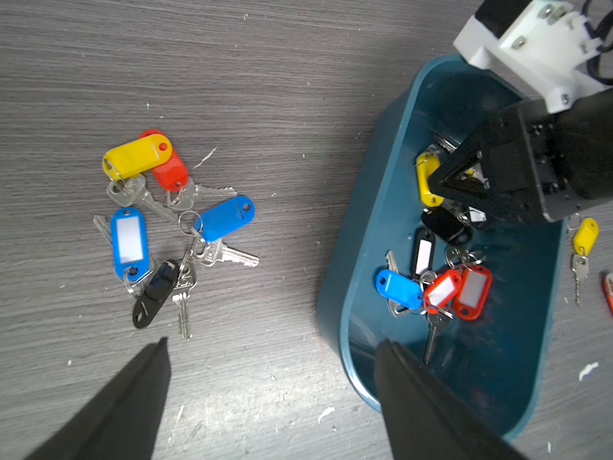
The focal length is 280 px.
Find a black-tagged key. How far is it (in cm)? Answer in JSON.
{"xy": [157, 290], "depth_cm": 18.9}
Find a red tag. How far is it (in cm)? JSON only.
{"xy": [171, 174], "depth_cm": 20.6}
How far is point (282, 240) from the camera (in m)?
0.228
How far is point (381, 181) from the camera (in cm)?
18.3
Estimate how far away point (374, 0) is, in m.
0.281
